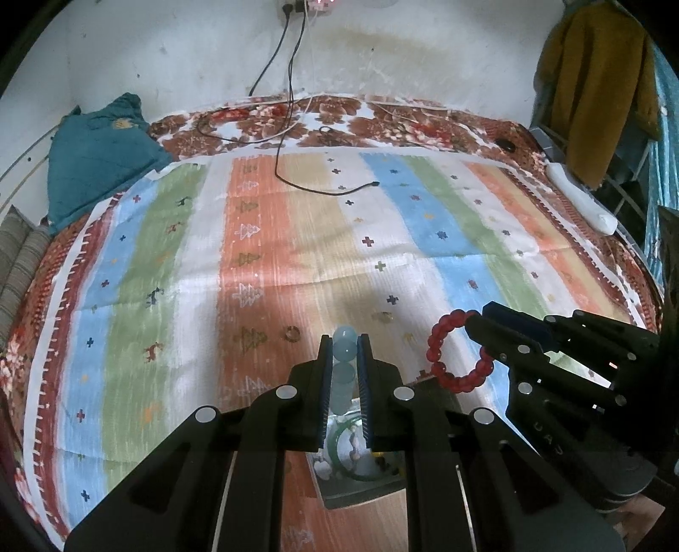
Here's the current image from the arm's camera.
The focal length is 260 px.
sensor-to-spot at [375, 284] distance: 14.2 inches.
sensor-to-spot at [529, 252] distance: 18.2 inches.
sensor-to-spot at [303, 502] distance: 7.1 inches.
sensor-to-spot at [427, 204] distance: 19.8 inches.
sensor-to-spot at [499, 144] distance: 32.3 inches.
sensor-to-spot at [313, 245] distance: 15.6 inches.
